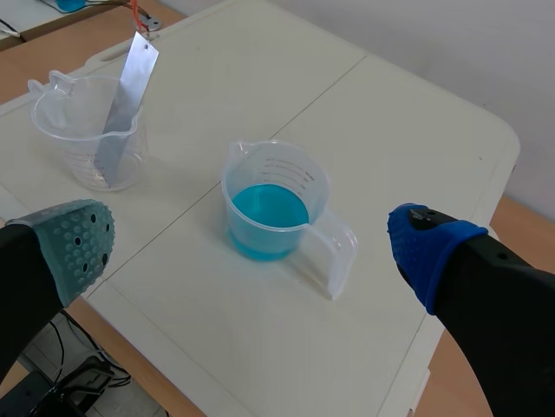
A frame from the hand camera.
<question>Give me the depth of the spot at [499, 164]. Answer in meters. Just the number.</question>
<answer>0.444</answer>
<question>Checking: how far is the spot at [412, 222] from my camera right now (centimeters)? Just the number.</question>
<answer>10.1</answer>
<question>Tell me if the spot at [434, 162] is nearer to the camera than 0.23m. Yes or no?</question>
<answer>no</answer>
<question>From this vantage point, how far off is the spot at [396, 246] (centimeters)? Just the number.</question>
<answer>10.8</answer>
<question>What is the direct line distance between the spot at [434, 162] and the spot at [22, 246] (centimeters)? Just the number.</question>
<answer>44.0</answer>
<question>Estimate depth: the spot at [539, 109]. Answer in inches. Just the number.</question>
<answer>23.3</answer>
